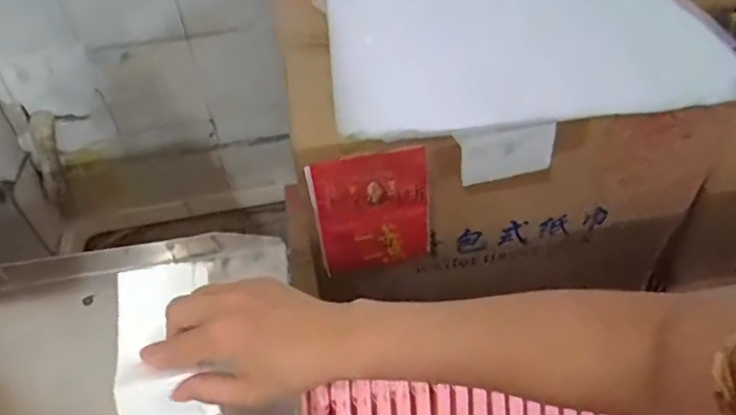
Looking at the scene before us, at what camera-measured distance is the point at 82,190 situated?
3.232ft

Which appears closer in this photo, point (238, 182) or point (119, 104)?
point (119, 104)

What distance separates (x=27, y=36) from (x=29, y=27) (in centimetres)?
1.5

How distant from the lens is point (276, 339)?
1.244 feet

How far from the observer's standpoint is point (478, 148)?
23.66 inches

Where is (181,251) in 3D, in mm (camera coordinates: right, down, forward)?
(-182, 42, 570)

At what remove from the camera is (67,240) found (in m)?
1.017

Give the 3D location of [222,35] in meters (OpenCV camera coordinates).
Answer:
(-0.214, -0.252, 0.858)

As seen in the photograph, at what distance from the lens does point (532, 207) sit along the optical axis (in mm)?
718

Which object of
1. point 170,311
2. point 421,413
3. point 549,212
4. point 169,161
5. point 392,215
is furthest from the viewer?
point 169,161

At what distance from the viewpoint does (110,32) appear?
851mm

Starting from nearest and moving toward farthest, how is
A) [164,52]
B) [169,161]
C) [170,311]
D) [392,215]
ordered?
[170,311]
[392,215]
[164,52]
[169,161]

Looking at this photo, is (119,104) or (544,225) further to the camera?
(119,104)

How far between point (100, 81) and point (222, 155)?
0.746 ft

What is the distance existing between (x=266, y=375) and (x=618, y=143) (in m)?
0.448

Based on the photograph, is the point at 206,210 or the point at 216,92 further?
the point at 206,210

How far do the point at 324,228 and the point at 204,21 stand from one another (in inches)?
15.91

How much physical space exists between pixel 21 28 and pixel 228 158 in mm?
361

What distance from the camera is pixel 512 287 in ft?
2.721

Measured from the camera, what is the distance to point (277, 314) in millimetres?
382

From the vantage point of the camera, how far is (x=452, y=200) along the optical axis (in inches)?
25.74

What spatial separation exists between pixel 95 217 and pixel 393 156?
664mm

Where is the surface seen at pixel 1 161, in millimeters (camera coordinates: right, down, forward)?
(-544, -68, 868)
